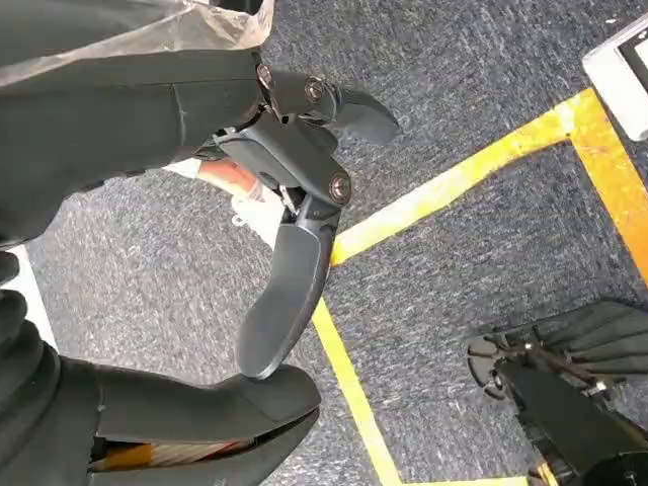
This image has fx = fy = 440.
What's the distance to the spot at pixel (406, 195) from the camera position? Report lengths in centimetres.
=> Looks like 65.0 centimetres.
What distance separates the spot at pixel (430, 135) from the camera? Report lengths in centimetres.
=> Close to 62.2 centimetres.
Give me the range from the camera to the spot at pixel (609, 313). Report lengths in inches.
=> Its depth is about 19.9 inches.
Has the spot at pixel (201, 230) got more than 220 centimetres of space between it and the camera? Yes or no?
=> No
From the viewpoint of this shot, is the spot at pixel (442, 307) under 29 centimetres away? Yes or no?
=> No
